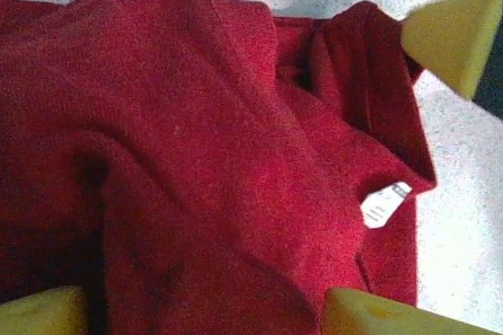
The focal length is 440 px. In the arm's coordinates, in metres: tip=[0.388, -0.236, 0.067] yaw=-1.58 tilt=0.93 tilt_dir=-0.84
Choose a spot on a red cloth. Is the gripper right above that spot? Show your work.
Red cloth: pixel (203, 137)
Where the gripper would land: (203, 311)
Gap right in the picture ≈ 0.000 m
Gap up in the picture ≈ 0.037 m
Picture right, in the arm's axes = (cos(yaw), sin(yaw)) = (cos(-1.58), sin(-1.58)) = (-0.009, -1.000)
Picture up, in the arm's axes = (-sin(yaw), cos(yaw)) = (1.000, -0.009)
Move = gap right · picture right + gap up · picture up = 0.000 · (-0.009, -1.000) + 0.037 · (1.000, -0.009) = (0.037, 0.000) m
Goal = tip + move = (0.388, -0.236) + (0.037, 0.000) = (0.425, -0.236) m
Length of the move = √(0.037² + 0.000²) = 0.037 m
Lined up (within 0.02 m)? 0.037 ≥ 0.02, so no
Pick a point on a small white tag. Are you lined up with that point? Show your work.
Small white tag: pixel (379, 206)
Where the gripper would land: (203, 311)
Gap right in the picture ≈ 0.095 m
Gap up in the picture ≈ 0.020 m
Picture right, in the arm's axes = (cos(yaw), sin(yaw)) = (cos(-1.58), sin(-1.58)) = (-0.009, -1.000)
Picture up, in the arm's axes = (-sin(yaw), cos(yaw)) = (1.000, -0.009)
Move = gap right · picture right + gap up · picture up = 0.095 · (-0.009, -1.000) + 0.020 · (1.000, -0.009) = (0.019, -0.095) m
Goal = tip + move = (0.388, -0.236) + (0.019, -0.095) = (0.407, -0.331) m
Length of the move = √(0.019² + (-0.095)²) = 0.097 m
Lined up (within 0.02 m)? 0.097 ≥ 0.02, so no
